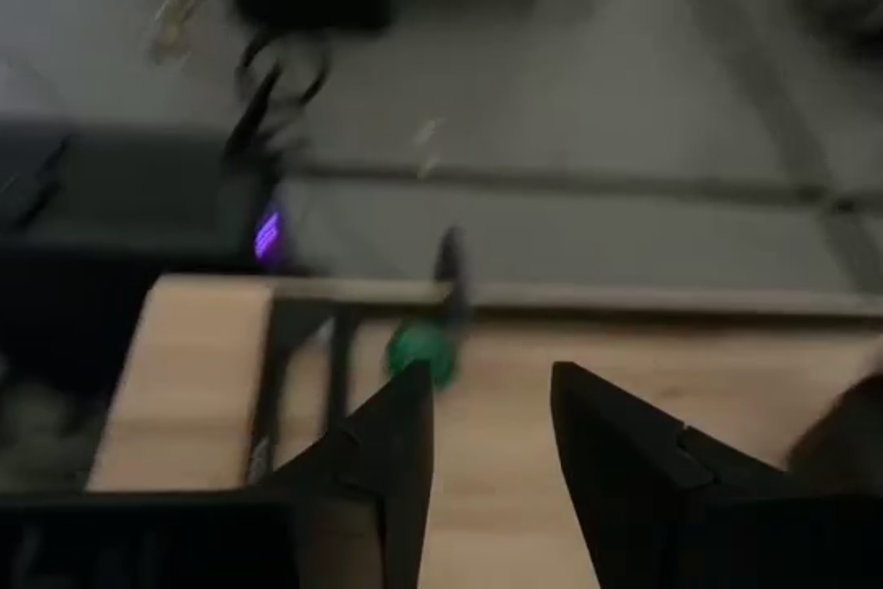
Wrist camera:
> does the gripper need to shift left to line up with the green ball
Yes or no?
yes
> Along the gripper's pointing direction, would the green ball lie beyond a 50 cm advance? Yes or no?
no
